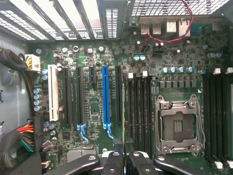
depth reading for the point at <33, 81> (centimeters):
23
viewer distance to the empty socket located at <177, 126> (centimeters):
23
the point at <161, 114> observed depth (centimeters):
23
the point at <93, 131> distance to camera (centimeters):
23
the point at <152, 98> depth from viewpoint (centimeters):
23
spatial distance the empty socket located at <177, 126> to the point at <161, 114> (centimeters):
4
the point at <205, 133> camera depth (centimeters):
23
